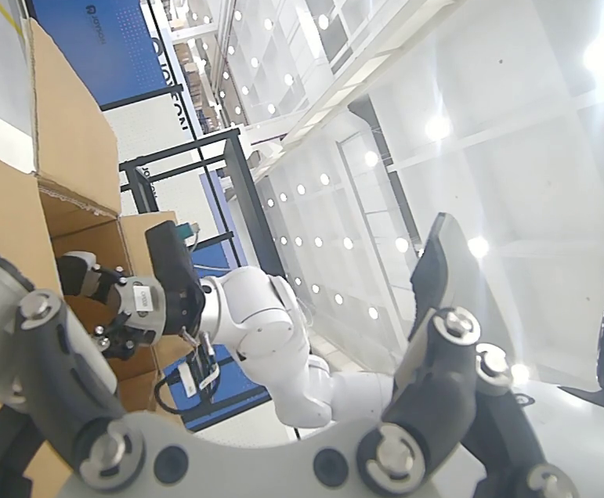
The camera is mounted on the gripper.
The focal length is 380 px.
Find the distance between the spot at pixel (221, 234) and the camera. Roughly 320 cm from the viewpoint.
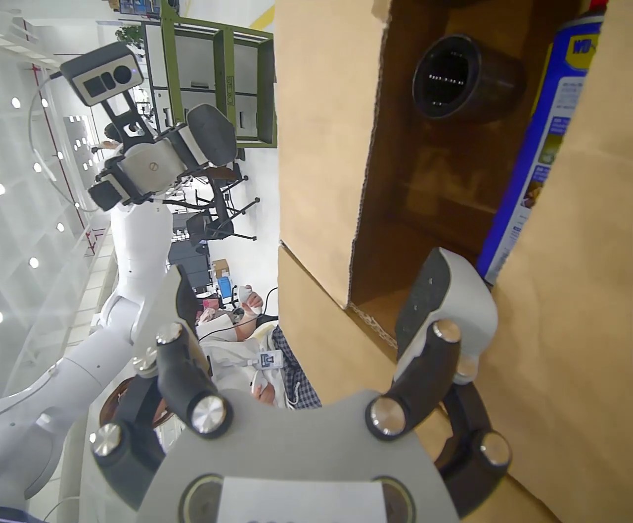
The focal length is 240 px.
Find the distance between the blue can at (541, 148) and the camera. Roughly 12 cm from the viewpoint.
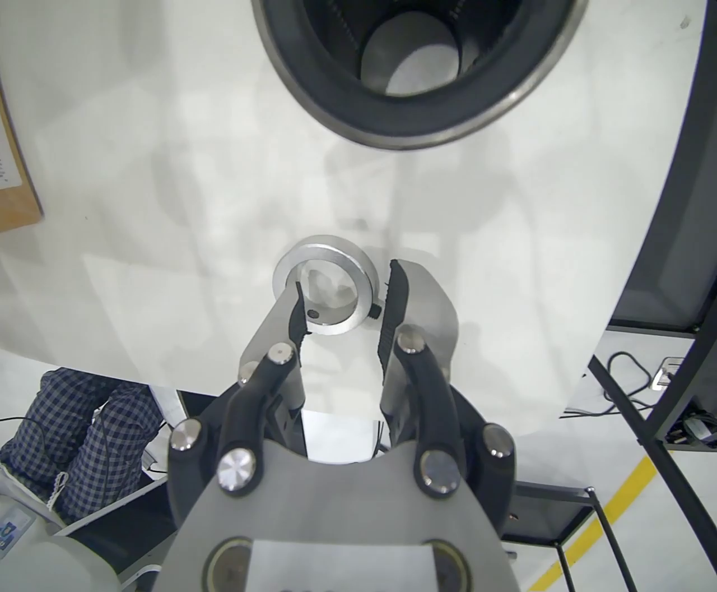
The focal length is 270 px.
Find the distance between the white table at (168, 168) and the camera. Roughly 13 cm from the viewpoint.
